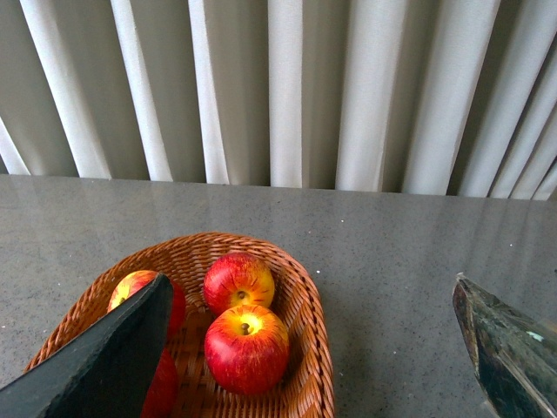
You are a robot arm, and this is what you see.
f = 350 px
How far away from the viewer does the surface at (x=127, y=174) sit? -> About 76.4 cm
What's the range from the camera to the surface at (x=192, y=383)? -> About 32.0 cm
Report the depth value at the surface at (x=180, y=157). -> About 71.0 cm
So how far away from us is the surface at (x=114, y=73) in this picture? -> About 64.5 cm
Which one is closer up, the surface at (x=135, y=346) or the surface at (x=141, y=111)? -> The surface at (x=135, y=346)
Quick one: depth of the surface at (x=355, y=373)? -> About 34.8 cm
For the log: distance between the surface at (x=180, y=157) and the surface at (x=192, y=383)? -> About 49.2 cm
